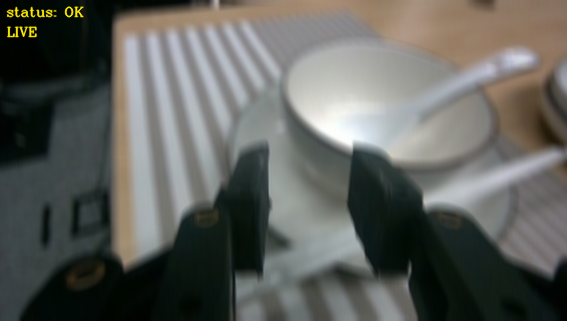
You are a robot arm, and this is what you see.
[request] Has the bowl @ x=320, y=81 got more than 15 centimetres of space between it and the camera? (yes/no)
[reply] yes
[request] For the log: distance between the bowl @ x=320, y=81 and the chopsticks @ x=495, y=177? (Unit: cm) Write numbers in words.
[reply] twelve centimetres
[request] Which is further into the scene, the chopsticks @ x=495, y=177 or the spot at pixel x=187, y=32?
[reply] the spot at pixel x=187, y=32
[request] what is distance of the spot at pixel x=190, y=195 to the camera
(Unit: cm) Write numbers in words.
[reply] twenty centimetres
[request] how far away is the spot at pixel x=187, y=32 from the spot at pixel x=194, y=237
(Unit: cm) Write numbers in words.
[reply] thirty-five centimetres
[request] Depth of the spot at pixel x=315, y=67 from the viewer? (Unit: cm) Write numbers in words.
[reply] nineteen centimetres
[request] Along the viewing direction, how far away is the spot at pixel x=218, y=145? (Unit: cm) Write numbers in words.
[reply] twenty-three centimetres
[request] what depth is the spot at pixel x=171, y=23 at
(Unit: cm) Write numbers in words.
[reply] thirty-seven centimetres
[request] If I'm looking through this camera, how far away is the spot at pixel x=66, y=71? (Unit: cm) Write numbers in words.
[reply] one hundred twenty-six centimetres
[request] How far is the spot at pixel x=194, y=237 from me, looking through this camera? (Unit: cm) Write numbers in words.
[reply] six centimetres
